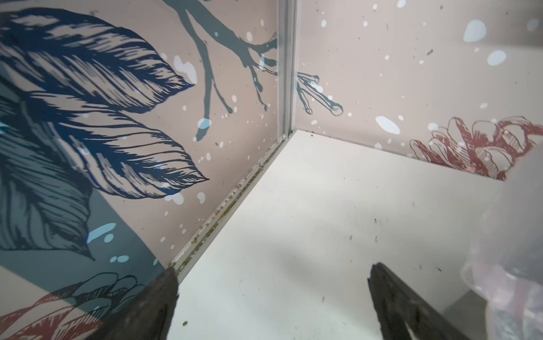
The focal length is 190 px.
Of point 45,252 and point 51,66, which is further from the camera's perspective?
point 45,252

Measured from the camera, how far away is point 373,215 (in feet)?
1.140

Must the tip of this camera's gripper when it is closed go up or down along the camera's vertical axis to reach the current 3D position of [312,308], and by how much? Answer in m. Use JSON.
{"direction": "down", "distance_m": 0.122}

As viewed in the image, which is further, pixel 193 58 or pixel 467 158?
pixel 467 158

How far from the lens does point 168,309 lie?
0.087m

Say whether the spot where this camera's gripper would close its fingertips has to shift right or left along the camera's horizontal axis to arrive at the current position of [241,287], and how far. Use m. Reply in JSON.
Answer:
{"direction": "left", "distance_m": 0.041}

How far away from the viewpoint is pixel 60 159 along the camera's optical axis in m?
0.179

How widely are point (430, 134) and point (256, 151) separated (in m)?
0.427

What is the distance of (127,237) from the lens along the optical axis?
0.845 ft

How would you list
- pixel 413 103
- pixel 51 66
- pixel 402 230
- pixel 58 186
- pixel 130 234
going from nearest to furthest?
pixel 51 66 → pixel 58 186 → pixel 130 234 → pixel 402 230 → pixel 413 103

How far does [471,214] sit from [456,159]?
0.547 ft

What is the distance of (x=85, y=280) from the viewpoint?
226 millimetres

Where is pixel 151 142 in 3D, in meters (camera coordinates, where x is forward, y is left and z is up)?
(0.254, 0.159, 0.029)

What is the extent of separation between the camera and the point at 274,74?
496 mm

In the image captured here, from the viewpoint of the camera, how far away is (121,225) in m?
0.246

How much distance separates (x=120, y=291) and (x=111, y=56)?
0.934ft

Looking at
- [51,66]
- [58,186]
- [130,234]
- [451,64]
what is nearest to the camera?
[51,66]

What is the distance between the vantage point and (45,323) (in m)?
0.202

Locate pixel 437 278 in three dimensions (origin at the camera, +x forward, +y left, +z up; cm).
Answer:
(26.8, -23.5, -14.7)

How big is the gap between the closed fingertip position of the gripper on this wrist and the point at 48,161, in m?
0.222

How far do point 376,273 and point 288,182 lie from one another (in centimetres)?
32.4

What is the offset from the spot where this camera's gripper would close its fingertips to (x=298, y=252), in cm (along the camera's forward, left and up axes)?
(20.7, -4.4, -7.6)

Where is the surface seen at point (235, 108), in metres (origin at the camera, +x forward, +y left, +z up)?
(0.392, 0.072, 0.110)

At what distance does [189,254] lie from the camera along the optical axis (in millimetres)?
356

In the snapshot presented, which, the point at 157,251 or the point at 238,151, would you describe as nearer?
the point at 157,251

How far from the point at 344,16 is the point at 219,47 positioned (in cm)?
28.9

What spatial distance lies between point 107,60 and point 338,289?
0.370 meters
